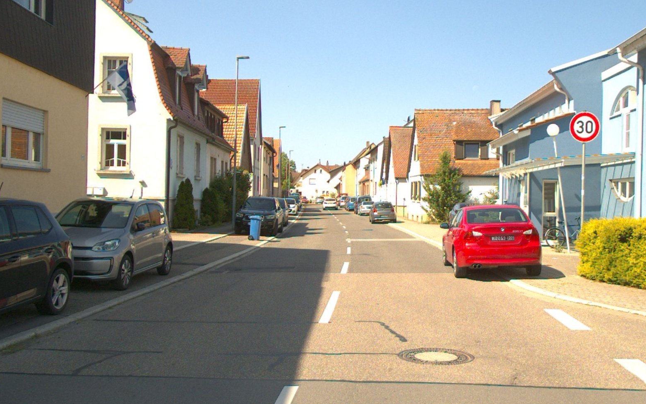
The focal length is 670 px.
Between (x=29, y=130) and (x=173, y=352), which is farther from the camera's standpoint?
(x=29, y=130)

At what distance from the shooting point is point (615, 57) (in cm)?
1846

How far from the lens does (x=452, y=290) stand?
39.1ft

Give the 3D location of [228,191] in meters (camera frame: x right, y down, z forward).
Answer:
(-5.69, -0.59, 40.73)

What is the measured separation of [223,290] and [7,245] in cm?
484

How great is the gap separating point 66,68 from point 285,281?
8.12 meters

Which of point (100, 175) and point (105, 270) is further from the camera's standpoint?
point (100, 175)

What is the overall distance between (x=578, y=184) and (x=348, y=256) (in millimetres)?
8883

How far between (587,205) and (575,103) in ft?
11.2

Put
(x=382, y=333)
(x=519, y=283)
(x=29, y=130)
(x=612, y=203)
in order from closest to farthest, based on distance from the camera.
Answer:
(x=382, y=333), (x=519, y=283), (x=29, y=130), (x=612, y=203)

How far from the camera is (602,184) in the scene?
2276 cm

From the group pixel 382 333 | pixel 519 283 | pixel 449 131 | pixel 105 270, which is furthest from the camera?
pixel 449 131

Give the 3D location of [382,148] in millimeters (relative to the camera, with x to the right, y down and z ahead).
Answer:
(6830, -5867, 76830)

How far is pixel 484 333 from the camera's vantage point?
7906mm

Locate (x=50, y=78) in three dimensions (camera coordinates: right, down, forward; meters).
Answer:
(-6.46, -2.79, 16.12)

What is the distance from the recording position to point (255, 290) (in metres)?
11.9

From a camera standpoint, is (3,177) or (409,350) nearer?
(409,350)

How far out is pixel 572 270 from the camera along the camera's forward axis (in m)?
15.4

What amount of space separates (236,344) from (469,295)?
5.15 metres

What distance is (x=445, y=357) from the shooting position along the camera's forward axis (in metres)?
6.72

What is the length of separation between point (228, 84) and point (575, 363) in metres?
60.3

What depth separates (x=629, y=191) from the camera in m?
20.5

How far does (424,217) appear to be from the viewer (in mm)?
45069
